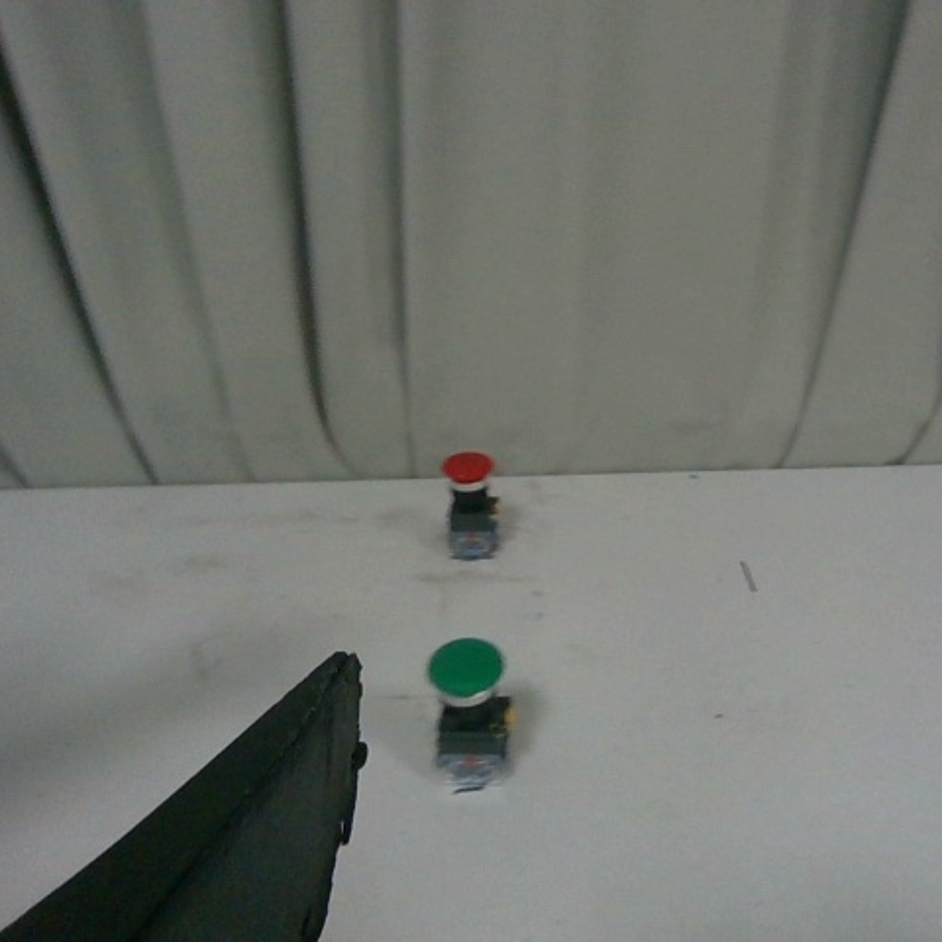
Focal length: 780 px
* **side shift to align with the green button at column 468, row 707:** Left: 6.7 centimeters
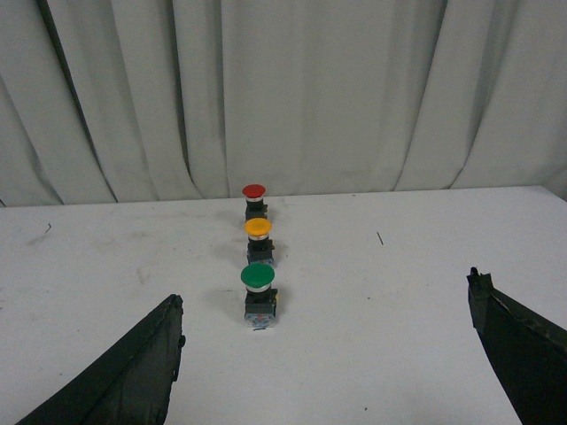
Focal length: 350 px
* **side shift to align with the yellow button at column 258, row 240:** Left: 4.4 centimeters
